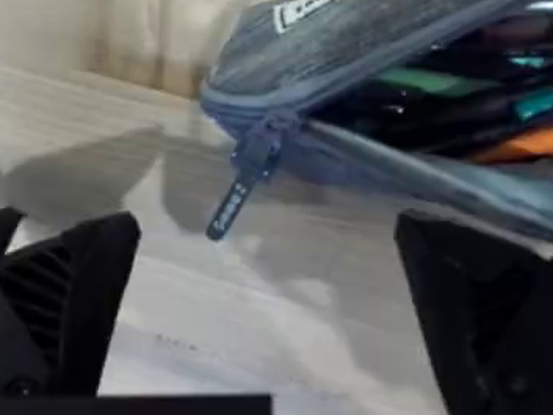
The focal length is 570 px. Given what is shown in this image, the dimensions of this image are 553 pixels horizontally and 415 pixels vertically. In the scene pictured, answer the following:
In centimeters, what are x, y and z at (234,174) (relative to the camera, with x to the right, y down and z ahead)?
(-2.2, -1.7, 29.5)

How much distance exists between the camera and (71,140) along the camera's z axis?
0.303 metres

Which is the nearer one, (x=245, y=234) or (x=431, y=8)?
(x=431, y=8)

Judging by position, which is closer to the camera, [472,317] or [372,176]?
[472,317]

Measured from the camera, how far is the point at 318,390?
0.326 metres

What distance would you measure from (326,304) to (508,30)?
16.1 cm

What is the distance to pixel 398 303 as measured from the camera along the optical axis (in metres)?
0.302

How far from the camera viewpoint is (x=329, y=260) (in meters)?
0.301

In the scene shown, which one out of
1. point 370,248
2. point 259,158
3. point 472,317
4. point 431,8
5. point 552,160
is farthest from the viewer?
point 370,248

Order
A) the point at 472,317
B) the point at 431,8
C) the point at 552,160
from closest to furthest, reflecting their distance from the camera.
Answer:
the point at 472,317 < the point at 431,8 < the point at 552,160

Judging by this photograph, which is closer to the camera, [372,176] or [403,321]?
[372,176]

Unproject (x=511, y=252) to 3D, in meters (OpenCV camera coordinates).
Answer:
(0.061, 0.012, 0.152)

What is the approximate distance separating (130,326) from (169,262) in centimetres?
4.9

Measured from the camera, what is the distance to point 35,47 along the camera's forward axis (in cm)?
29.1

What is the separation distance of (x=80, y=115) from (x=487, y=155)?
0.202 m

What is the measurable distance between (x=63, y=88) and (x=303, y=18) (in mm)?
144

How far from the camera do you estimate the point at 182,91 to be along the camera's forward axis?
286 mm

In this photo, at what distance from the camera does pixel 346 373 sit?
0.320 meters

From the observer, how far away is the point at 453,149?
239mm

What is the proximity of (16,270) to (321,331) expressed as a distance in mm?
197

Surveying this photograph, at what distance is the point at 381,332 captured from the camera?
30.9 cm

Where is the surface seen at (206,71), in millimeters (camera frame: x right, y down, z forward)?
(-35, -68, 281)

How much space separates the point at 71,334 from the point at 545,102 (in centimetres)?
18.9
